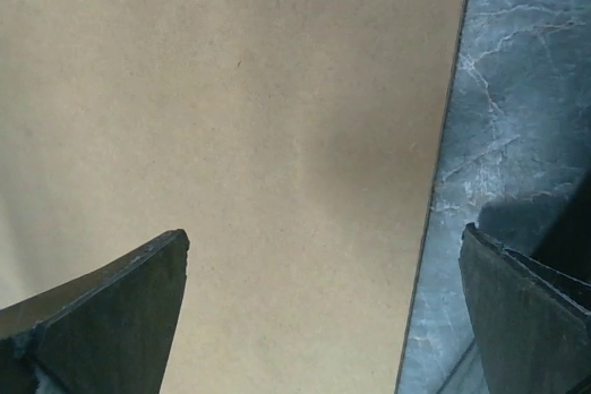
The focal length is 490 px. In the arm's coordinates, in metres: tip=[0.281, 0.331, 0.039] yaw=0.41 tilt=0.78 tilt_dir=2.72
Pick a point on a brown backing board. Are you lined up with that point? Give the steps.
Brown backing board: at (195, 87)
Spot straight below the gripper: (370, 209)
Error right in the picture: about -0.083 m
Error up in the picture: about 0.036 m
Picture right, in the arm's axes = (cos(yaw), sin(yaw)) = (cos(0.41), sin(0.41)) = (0.917, 0.399)
Picture up, in the arm's axes = (-sin(yaw), cos(yaw)) = (-0.399, 0.917)
Move = error right * picture right + error up * picture up = -0.083 * (0.917, 0.399) + 0.036 * (-0.399, 0.917) = (-0.090, 0.000) m
Target = tip + move = (0.281, 0.331) + (-0.090, 0.000) = (0.191, 0.331) m
Length of the move = sqrt((-0.090)^2 + 0.000^2) = 0.090 m
Lined up (within 0.02 m)? 0.090 >= 0.02, so no
